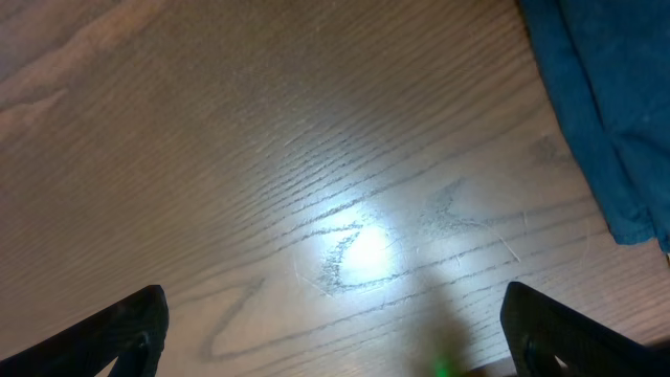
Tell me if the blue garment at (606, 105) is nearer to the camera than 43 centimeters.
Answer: Yep.
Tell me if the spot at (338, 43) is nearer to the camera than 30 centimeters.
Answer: Yep.
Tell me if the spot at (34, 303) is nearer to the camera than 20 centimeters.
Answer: Nope.
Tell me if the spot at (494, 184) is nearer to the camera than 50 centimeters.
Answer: Yep.
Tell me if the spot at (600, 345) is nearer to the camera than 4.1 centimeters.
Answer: Nope.
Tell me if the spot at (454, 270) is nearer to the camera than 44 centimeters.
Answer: Yep.
